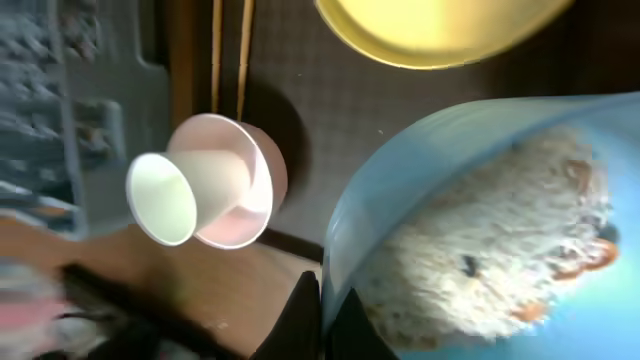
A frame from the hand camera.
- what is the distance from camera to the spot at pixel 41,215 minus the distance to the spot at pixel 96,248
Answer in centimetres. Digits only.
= -13.4
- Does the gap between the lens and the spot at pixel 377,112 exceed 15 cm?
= Yep
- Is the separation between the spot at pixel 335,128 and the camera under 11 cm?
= Nope
